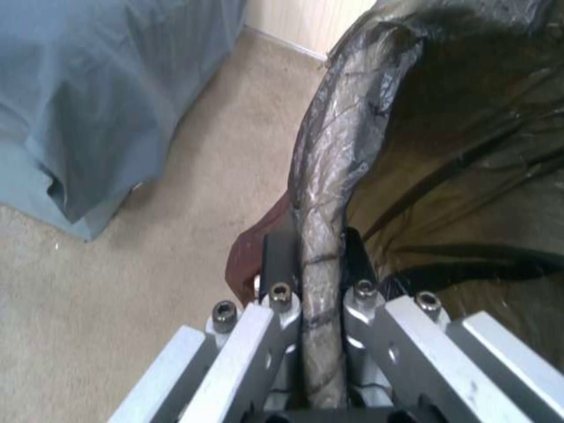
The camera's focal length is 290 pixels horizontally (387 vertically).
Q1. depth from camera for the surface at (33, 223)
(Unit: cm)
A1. 45.7 cm.

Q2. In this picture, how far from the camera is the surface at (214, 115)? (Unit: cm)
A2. 69.3 cm.

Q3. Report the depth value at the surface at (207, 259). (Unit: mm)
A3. 500 mm.

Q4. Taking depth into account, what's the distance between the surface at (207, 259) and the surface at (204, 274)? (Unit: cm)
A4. 2.3 cm.

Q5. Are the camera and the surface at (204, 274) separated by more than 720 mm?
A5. No.

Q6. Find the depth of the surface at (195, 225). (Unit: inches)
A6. 20.7 in.

